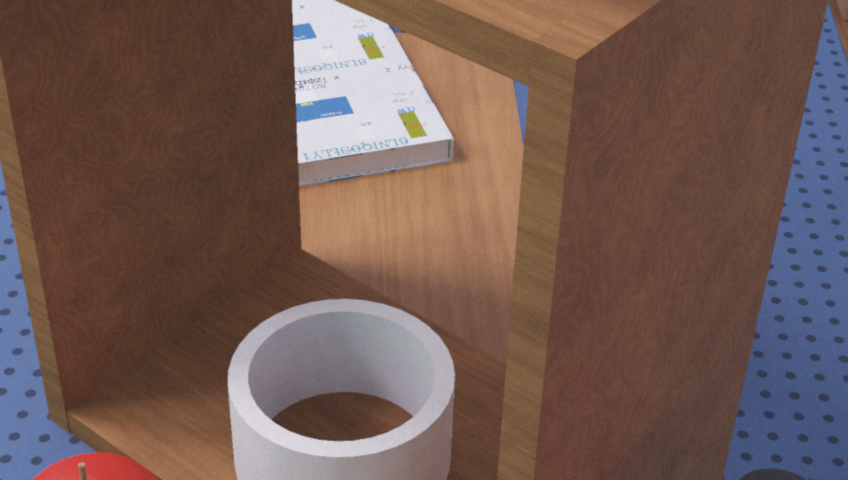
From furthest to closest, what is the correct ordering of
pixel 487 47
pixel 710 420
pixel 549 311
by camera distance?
pixel 710 420 > pixel 549 311 > pixel 487 47

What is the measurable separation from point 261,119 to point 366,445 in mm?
175

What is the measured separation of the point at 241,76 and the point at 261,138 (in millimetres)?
39

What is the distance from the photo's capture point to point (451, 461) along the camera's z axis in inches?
24.69

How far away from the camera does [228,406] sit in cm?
65.0

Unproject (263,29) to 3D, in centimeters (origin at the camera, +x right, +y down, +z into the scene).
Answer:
(-7.0, -9.2, 64.2)

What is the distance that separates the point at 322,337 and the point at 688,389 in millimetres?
175

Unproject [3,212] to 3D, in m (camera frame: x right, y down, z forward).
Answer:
(-0.222, -0.015, 0.777)

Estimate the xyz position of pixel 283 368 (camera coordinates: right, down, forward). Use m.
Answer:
(-0.061, 0.055, 0.634)

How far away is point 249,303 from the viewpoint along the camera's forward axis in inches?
27.70

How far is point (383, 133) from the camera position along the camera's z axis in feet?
2.667

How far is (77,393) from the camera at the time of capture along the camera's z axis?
645 millimetres

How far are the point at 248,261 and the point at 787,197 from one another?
0.987 feet

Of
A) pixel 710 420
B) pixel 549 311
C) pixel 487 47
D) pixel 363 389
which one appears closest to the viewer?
pixel 487 47

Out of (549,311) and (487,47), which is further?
(549,311)

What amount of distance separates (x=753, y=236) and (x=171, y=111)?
0.249m

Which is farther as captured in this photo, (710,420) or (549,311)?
(710,420)

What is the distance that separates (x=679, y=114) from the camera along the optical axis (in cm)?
41.8

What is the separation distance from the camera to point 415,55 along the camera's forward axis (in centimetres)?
90.8

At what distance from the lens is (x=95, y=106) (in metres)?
0.580

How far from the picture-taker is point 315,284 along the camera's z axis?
0.716 m

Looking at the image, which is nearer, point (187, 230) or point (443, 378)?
point (443, 378)

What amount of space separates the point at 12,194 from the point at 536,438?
0.252 meters
